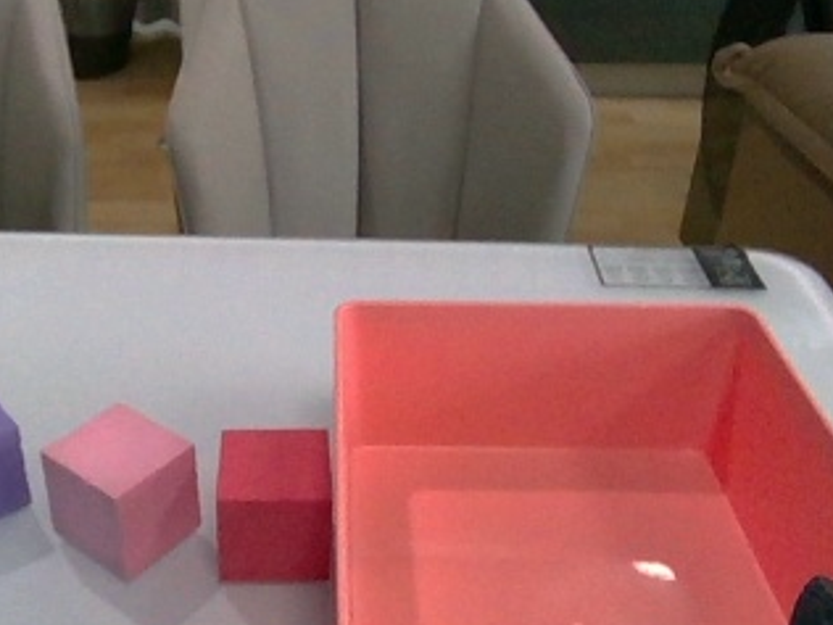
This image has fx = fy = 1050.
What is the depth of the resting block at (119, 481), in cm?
58.8
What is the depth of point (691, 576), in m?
0.575
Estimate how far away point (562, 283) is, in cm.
86.7
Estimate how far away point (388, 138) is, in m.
1.165
